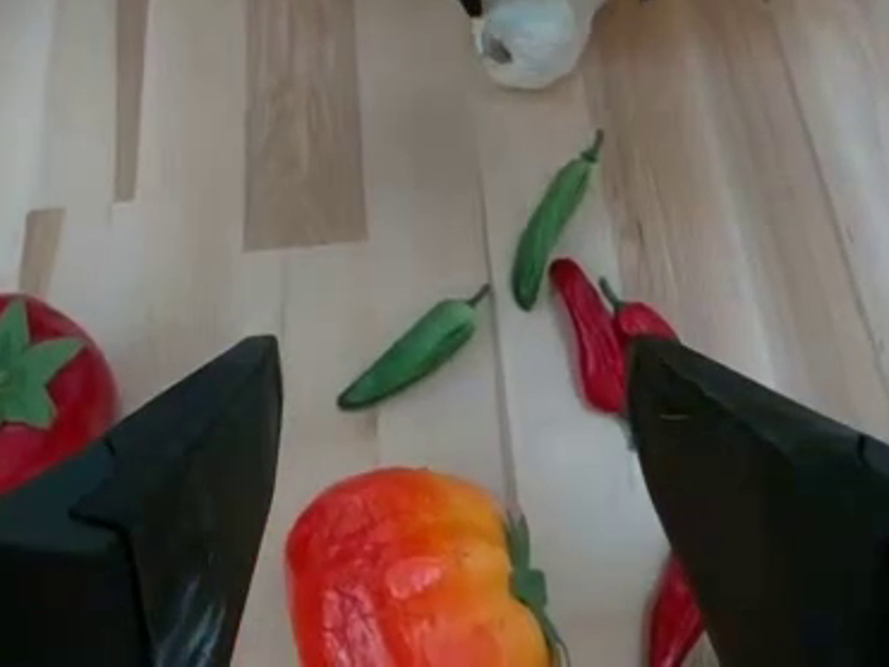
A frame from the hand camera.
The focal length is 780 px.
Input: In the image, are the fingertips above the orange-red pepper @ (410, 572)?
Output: Yes.
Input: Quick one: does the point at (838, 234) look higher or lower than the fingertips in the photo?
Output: The point at (838, 234) is higher in the photo.
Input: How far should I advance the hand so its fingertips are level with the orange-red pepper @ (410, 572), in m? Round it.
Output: That'd be 0.04 m.
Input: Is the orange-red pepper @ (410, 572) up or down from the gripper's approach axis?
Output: You'd move down.
